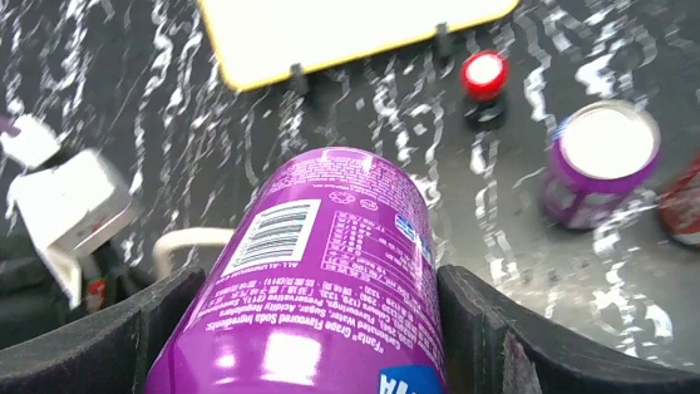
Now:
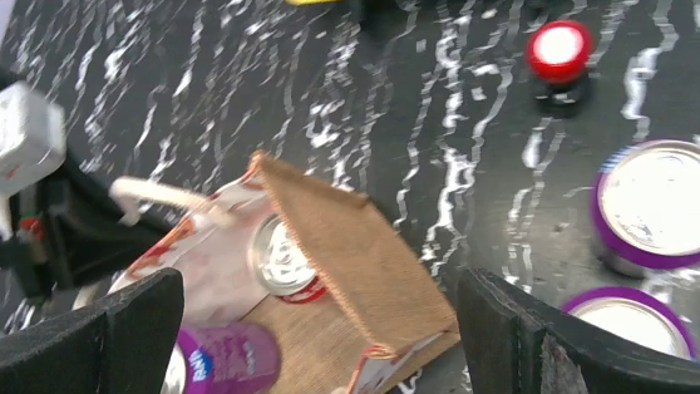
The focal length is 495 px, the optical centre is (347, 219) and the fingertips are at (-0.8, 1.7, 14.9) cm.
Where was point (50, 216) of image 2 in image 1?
[112, 278]
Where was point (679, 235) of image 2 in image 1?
[621, 166]
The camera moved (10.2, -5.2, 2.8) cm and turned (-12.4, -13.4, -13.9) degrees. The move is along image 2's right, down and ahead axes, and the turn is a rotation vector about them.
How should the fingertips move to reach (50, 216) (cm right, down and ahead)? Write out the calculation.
In image 1: (112, 278)
Lens distortion: small
With the camera's turn undone = (112, 278) rotated by (12.4, 13.4, 13.9) degrees = (246, 130)
Shift in x = 246 - 50 = 196 px
Pixels from centre = 246 - 347 = -101 px
Depth = (focal length * move right - pixels from centre * move ahead) / shift = (495 * 10.2 - (-101) * 2.8) / 196 = (5049 - (-282.8)) / 196 = 5331.8 / 196 = 27.2 cm
Right of the camera ≈ -16.5 cm
Down from the camera ≈ -0.2 cm
From the fingertips = (right, down, depth) - fingertips = (-16.5, -0.2, 27.2) - (-0.8, 1.7, 14.9) = (-15.7, -1.9, 12.3) cm
Between the fingers? no
